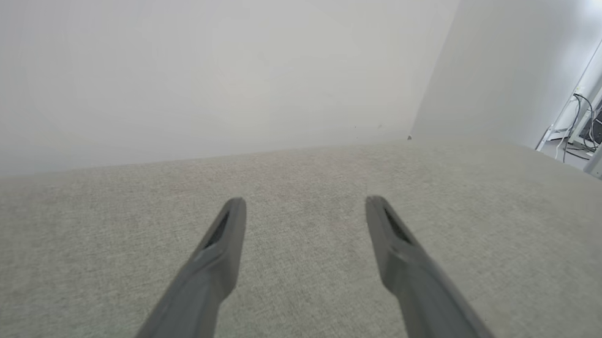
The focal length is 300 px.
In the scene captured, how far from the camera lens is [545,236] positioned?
24.9 cm

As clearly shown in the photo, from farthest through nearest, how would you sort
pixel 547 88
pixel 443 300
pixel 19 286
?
pixel 547 88 → pixel 19 286 → pixel 443 300

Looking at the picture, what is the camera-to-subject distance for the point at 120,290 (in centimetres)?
15.6

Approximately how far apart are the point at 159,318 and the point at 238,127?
17.03 inches

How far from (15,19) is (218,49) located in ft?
0.684

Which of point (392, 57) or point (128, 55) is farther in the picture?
point (392, 57)

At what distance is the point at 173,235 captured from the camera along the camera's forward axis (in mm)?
195

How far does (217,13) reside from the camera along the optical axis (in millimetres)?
377

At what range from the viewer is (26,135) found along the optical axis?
1.129 ft

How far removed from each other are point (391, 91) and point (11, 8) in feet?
1.879

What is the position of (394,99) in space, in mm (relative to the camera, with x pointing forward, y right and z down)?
(630, 195, -147)

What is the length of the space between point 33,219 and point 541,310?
0.324 metres

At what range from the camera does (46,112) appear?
34.3 centimetres

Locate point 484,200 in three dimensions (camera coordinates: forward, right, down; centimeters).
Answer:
(28.4, 17.4, 2.9)

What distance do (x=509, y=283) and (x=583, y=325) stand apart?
0.045m

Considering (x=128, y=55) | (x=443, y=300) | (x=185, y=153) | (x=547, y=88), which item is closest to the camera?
(x=443, y=300)

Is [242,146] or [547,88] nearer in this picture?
[242,146]

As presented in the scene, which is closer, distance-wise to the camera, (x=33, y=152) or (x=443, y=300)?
(x=443, y=300)

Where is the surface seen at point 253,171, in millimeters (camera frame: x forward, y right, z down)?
(279, -43, 2)

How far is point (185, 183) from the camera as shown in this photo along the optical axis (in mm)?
250

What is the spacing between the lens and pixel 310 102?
0.524 m

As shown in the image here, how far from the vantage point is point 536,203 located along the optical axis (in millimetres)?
299

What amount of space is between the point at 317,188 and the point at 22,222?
0.204m
